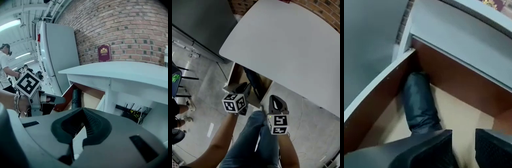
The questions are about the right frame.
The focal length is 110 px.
camera-to-pixel x=385, y=116 distance: 27 centimeters.
Euclidean the dark folded umbrella at x=419, y=105–pixel x=373, y=97: 9 centimeters.
the dark folded umbrella at x=419, y=105 distance from viewpoint: 23 centimeters.
